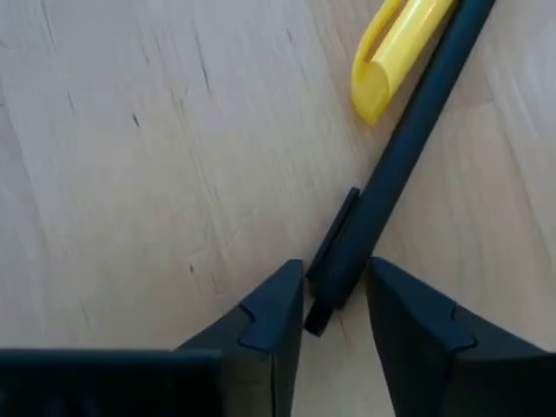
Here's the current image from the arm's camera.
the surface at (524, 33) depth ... 10.9 cm
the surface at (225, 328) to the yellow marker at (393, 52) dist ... 8.1 cm
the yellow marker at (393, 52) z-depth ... 9.8 cm
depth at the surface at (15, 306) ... 10.5 cm
